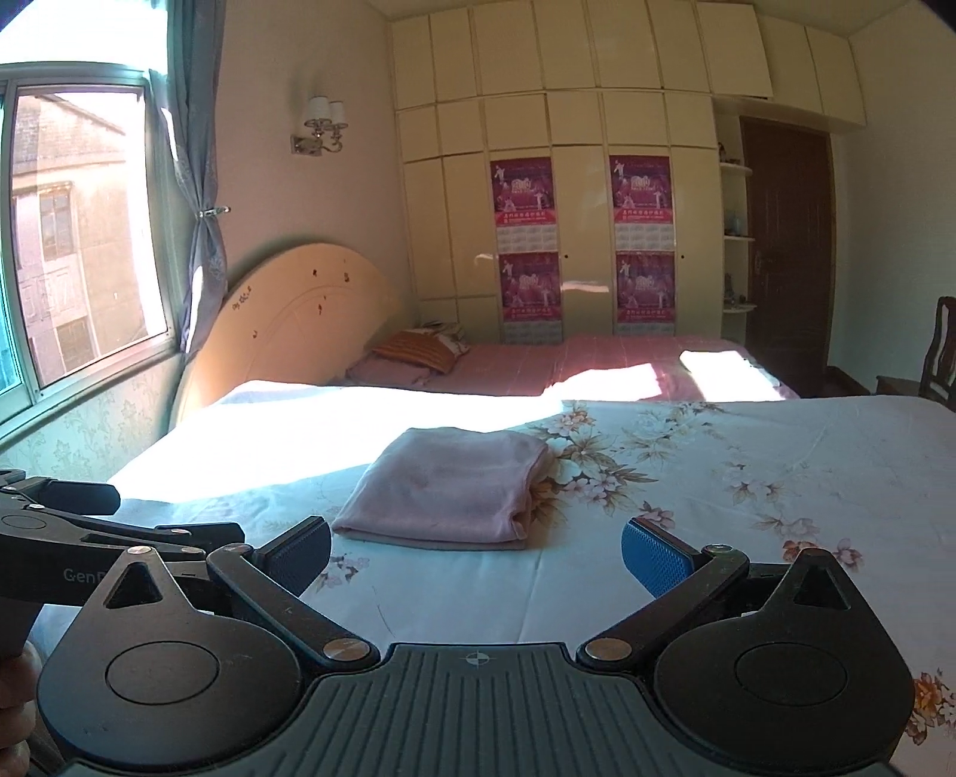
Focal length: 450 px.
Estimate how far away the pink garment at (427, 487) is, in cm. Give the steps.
Physical span ~ 22.5 cm
Edges: (358, 483), (530, 493)
Span in pixels = sqrt((530 - 358)**2 + (493 - 483)**2) = 172 px
Distance = focal length * physical span / span in pixels = 450 * 22.5 / 172 = 58.9 cm
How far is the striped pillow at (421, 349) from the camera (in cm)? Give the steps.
Physical span ~ 35.5 cm
Edges: (387, 339), (455, 359)
Span in pixels = sqrt((455 - 387)**2 + (359 - 339)**2) = 71 px
Distance = focal length * physical span / span in pixels = 450 * 35.5 / 71 = 225.0 cm
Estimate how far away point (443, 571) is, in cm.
46.7
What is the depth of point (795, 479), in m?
0.52
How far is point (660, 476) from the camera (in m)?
0.59
